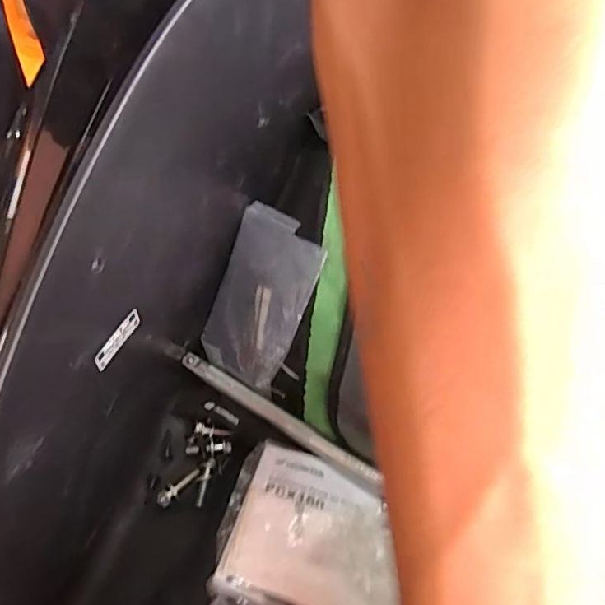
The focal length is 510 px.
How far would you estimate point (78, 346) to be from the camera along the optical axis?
0.419m

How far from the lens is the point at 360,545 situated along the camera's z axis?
1.063 feet

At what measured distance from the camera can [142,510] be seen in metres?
0.390

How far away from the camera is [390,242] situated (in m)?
0.118

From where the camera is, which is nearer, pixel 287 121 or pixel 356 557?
pixel 356 557

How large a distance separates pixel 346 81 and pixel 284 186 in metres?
0.306

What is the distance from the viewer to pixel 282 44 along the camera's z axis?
34.9cm

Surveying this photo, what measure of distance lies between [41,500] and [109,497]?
2.10 inches

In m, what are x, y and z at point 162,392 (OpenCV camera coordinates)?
(-0.121, 0.077, 0.426)

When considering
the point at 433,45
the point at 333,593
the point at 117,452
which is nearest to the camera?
the point at 433,45

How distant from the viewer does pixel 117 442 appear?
1.352 feet

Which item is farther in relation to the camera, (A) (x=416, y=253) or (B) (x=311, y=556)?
(B) (x=311, y=556)

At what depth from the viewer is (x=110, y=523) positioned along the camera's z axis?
0.386 metres

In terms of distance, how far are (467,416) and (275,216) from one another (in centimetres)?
30.3

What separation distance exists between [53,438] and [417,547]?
0.371 metres

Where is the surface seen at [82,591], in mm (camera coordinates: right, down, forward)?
(-162, 212, 360)

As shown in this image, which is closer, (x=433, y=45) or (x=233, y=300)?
(x=433, y=45)

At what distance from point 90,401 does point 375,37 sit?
0.392 meters

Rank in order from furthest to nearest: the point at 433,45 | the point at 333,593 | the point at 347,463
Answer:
the point at 347,463, the point at 333,593, the point at 433,45

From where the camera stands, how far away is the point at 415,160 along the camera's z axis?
10.8 centimetres

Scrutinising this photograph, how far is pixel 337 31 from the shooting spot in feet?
0.396

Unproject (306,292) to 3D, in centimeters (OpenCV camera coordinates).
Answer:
(0.2, -0.7, 37.7)

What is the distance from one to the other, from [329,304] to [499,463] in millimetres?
262
